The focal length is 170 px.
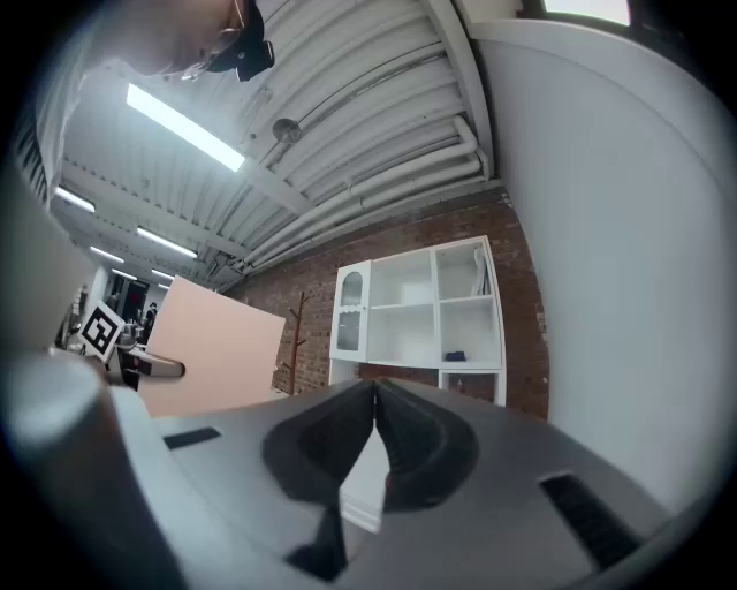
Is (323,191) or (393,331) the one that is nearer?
(393,331)

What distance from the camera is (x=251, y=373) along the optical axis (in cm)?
25.9

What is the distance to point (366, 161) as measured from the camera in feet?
4.598

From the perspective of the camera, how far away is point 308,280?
205.9 cm

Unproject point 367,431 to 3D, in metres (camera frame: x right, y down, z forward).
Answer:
(-0.003, 0.091, 0.097)

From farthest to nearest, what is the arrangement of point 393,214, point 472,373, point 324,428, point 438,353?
point 393,214 > point 472,373 > point 438,353 > point 324,428

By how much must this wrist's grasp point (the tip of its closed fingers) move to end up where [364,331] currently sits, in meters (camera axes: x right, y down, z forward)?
(-0.038, 0.171, 0.896)

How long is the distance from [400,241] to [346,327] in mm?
869

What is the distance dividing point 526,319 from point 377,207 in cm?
144.5

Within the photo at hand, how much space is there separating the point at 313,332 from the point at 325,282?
545 mm

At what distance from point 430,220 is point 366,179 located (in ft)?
2.642

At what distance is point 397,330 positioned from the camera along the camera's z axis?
1.159 m

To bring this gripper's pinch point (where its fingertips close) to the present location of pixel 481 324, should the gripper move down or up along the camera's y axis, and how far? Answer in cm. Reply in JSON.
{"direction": "down", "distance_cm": 12.4}

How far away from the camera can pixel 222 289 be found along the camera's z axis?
4.067 meters

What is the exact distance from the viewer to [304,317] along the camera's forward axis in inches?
74.64

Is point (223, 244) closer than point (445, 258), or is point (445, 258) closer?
point (445, 258)

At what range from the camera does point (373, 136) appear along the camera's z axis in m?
1.157

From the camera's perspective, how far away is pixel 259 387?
0.853ft

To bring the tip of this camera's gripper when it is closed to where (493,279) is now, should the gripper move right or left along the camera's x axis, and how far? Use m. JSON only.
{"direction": "right", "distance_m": 0.571}

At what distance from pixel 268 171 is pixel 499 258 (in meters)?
2.219

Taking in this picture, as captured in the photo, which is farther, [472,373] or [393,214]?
[393,214]

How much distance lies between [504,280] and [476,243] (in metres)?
0.354

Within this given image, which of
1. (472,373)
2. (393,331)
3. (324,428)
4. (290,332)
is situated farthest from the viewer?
(290,332)

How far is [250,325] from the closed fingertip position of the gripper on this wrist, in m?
0.288

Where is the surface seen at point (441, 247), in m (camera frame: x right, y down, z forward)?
(0.381, -0.253, 0.901)

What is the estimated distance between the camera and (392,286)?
127.9cm

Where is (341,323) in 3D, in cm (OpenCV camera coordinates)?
(-20.3, 19.9, 112.7)
